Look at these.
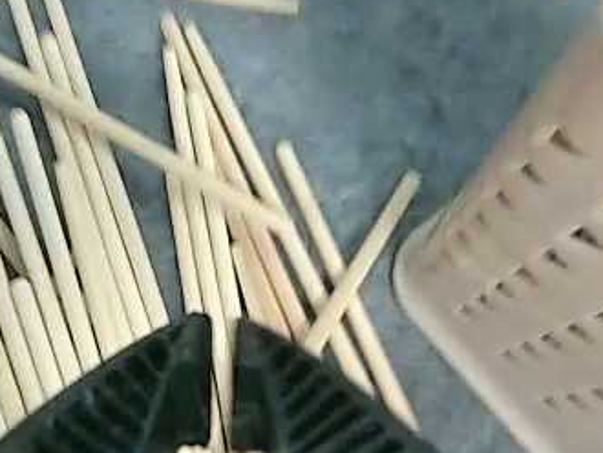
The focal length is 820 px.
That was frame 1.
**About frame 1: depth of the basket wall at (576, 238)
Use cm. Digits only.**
15.3

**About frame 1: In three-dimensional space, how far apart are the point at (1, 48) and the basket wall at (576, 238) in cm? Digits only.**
20.0

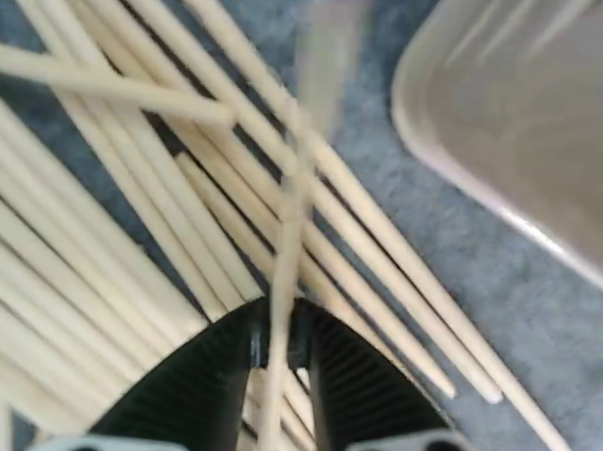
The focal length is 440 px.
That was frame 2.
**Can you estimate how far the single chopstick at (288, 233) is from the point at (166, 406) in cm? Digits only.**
5.0

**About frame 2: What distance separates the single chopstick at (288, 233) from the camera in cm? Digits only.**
11.5

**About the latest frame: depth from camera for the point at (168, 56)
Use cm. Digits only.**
10.1

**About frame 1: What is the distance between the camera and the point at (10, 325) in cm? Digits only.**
22.8

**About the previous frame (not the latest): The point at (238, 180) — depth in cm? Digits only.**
26.1

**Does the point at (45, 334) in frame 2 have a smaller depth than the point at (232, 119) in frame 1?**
yep

